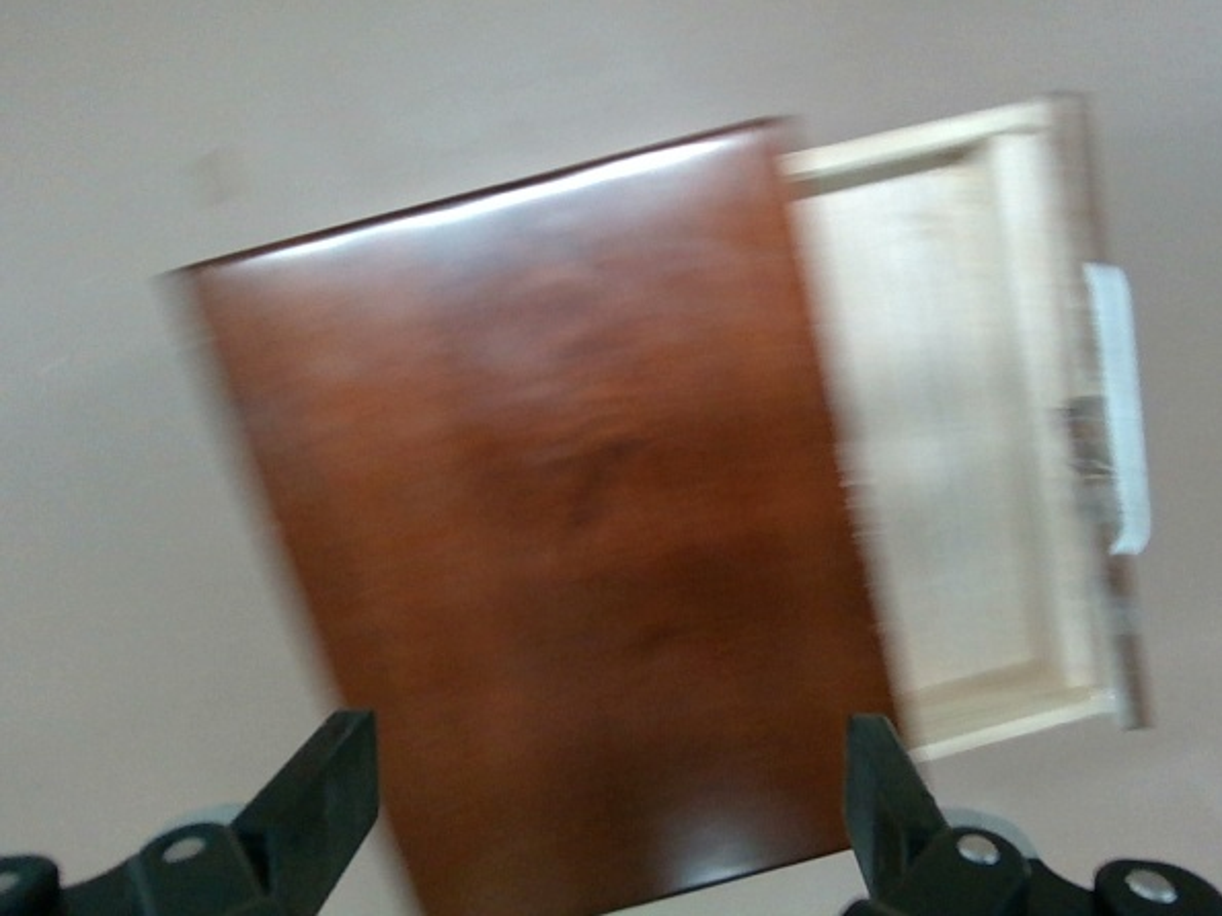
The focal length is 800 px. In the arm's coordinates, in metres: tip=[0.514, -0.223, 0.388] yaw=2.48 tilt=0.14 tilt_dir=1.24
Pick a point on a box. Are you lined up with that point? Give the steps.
Box: pixel (557, 526)
Spot straight below the gripper: (619, 480)
Error right in the image ≈ -0.028 m
Error up in the image ≈ -0.019 m
Image right, in the arm's axes = (cos(yaw), sin(yaw)) = (cos(2.48), sin(2.48)) = (-0.789, 0.614)
Image up, in the arm's axes = (-sin(yaw), cos(yaw)) = (-0.614, -0.789)
Move = error right × image right + error up × image up = -0.028 × (-0.789, 0.614) + (-0.019) × (-0.614, -0.789) = (0.034, -0.002) m
Target = tip + move = (0.514, -0.223) + (0.034, -0.002) = (0.548, -0.225) m
Distance to move = √(0.034² + (-0.002)²) = 0.034 m
Lined up (within 0.02 m)? 0.034 ≥ 0.02, so no
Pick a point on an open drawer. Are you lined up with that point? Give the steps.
Open drawer: pixel (966, 426)
Spot straight below the gripper: (619, 480)
Error right in the image ≈ 0.202 m
Error up in the image ≈ -0.006 m, after correcting for the viewing angle (in raw pixels, the point is above the landing spot)
Image right, in the arm's axes = (cos(yaw), sin(yaw)) = (cos(2.48), sin(2.48)) = (-0.789, 0.614)
Image up, in the arm's axes = (-sin(yaw), cos(yaw)) = (-0.614, -0.789)
Move = error right × image right + error up × image up = 0.202 × (-0.789, 0.614) + (-0.006) × (-0.614, -0.789) = (-0.156, 0.129) m
Target = tip + move = (0.514, -0.223) + (-0.156, 0.129) = (0.358, -0.094) m
Distance to move = √((-0.156)² + 0.129²) = 0.202 m
Lined up (within 0.02 m)? 0.202 ≥ 0.02, so no
